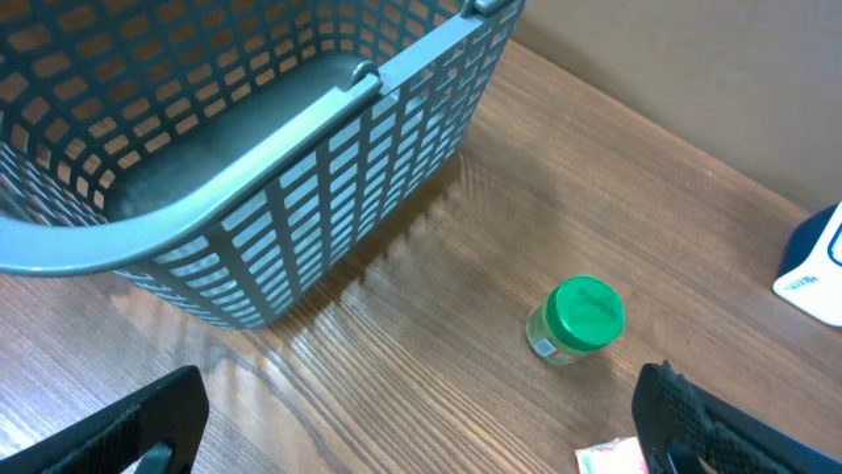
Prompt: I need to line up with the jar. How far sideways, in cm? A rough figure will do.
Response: 14 right

